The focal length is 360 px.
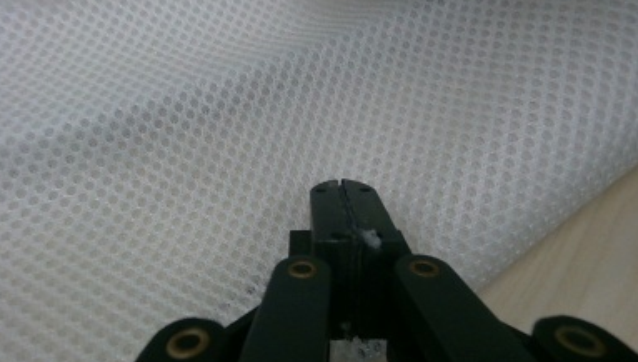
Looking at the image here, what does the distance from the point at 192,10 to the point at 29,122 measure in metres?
0.08

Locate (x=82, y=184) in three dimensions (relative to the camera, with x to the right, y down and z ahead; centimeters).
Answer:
(-8.8, 0.1, 13.2)

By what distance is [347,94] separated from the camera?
154mm

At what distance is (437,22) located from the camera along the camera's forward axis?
6.36 inches

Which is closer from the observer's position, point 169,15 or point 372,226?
point 372,226

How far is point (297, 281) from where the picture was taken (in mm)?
68

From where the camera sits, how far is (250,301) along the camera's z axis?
12.0 cm

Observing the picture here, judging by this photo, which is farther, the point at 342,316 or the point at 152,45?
the point at 152,45

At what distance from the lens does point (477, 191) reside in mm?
132

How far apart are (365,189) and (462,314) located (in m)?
0.05

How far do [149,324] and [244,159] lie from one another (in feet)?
0.22

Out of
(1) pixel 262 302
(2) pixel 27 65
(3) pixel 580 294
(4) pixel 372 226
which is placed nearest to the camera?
(1) pixel 262 302

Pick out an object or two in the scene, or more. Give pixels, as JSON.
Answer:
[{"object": "mesh", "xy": [209, 110]}]

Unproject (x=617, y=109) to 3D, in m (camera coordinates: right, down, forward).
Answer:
(0.111, -0.027, 0.137)

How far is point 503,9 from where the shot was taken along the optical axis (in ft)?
0.52

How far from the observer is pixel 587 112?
0.448 ft

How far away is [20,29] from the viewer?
0.502 feet
